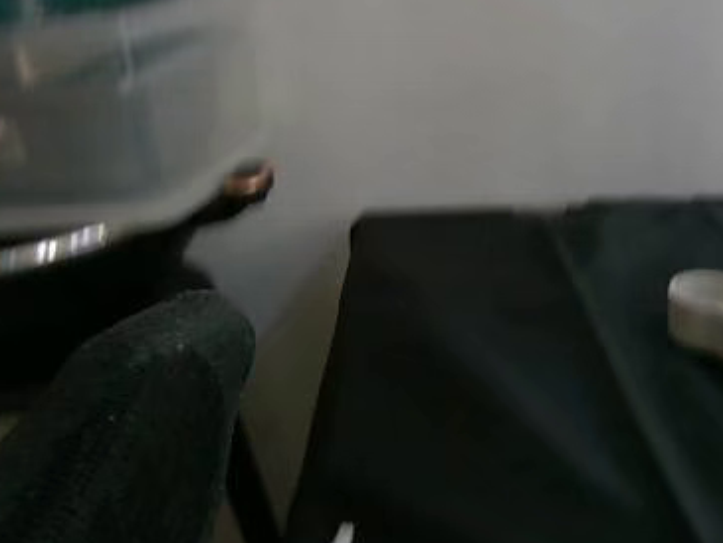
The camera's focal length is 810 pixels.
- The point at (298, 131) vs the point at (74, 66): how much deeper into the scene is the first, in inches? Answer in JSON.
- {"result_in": 10}
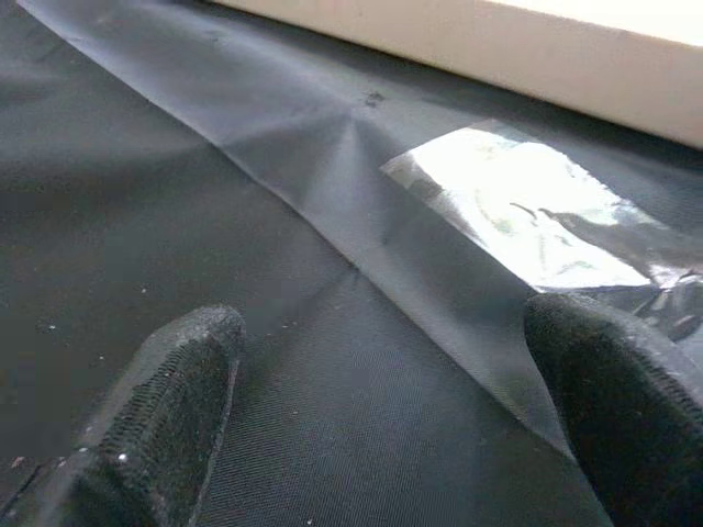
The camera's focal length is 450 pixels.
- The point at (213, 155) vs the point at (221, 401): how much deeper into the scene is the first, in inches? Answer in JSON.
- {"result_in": 3}
